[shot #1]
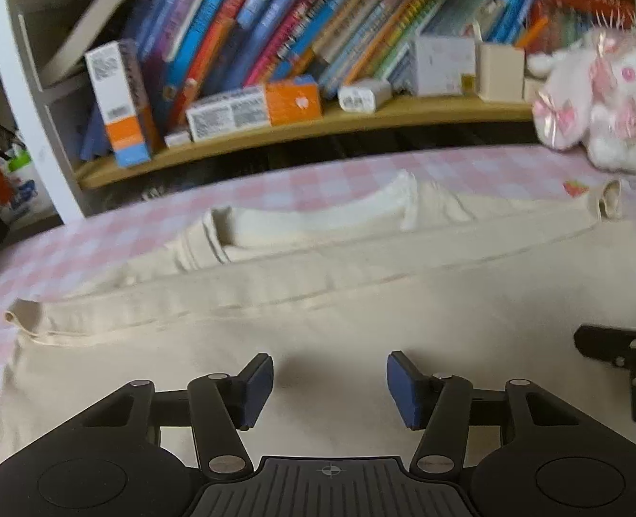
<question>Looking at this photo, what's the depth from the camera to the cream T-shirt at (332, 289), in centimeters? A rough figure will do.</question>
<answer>The cream T-shirt at (332, 289) sits about 21 centimeters away.</answer>
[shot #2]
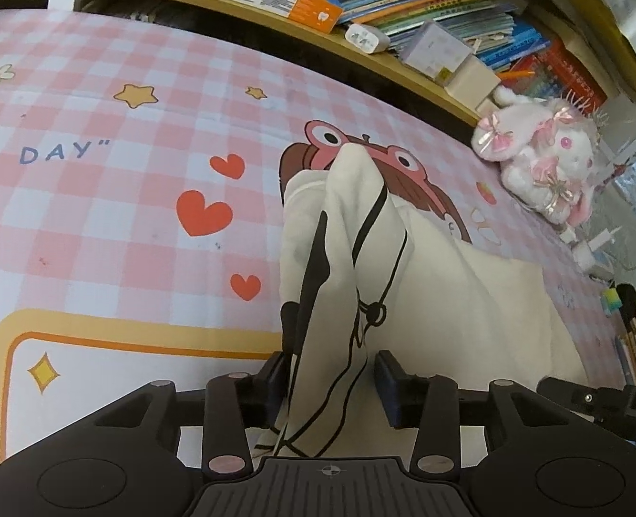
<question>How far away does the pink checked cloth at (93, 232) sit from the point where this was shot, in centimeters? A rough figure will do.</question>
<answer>Maybe 16 centimeters.</answer>
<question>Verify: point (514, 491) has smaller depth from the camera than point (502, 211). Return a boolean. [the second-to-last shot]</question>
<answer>True</answer>
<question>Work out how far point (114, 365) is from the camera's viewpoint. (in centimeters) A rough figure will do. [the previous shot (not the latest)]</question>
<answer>Close to 19 centimeters.</answer>
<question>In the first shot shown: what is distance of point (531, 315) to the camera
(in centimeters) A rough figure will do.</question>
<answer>Roughly 17 centimeters.</answer>
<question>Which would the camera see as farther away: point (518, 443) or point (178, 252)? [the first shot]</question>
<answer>Point (178, 252), I'd say.</answer>
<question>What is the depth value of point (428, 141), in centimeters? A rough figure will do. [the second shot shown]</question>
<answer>Roughly 41 centimeters.</answer>
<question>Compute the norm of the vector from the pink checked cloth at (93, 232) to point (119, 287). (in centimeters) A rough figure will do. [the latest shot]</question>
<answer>Approximately 4 centimeters.</answer>
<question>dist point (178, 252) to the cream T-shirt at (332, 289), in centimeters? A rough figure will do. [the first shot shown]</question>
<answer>I'd say 13 centimeters.</answer>
